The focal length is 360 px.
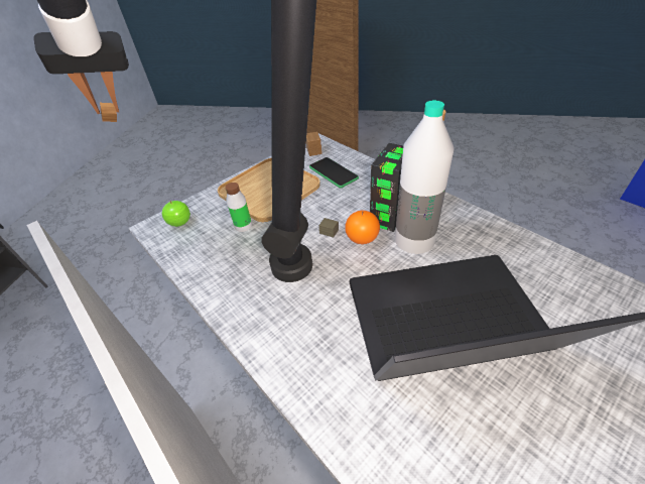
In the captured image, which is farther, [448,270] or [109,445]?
[109,445]

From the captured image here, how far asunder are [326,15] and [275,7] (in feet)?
6.544

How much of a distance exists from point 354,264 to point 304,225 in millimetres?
145

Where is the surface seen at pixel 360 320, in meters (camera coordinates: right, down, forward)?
(0.069, 0.142, 0.660)

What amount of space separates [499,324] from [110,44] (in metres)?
0.759

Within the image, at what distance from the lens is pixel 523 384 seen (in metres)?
0.568

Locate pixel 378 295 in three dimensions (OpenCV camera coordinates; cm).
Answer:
(10.7, 10.4, 69.6)

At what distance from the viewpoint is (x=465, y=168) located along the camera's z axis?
8.485 feet

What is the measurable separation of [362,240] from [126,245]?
6.457 ft

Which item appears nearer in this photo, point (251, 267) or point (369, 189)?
point (251, 267)

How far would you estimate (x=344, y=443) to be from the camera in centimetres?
52.7

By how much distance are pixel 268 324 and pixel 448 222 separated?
0.475 metres

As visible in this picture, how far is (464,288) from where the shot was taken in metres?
0.693

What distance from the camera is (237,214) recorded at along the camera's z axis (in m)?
0.836

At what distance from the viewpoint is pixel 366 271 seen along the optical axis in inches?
29.80

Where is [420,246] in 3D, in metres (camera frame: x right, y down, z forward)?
(0.208, 0.010, 0.767)

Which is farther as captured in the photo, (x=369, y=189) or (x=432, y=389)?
(x=369, y=189)

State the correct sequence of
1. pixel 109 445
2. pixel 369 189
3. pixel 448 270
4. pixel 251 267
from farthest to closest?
pixel 109 445 → pixel 369 189 → pixel 251 267 → pixel 448 270

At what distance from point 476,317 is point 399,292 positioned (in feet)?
0.461

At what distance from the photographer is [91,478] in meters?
1.340

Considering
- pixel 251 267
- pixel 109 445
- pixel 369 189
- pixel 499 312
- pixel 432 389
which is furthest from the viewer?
pixel 109 445

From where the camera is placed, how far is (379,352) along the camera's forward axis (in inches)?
24.08

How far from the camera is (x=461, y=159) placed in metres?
2.672
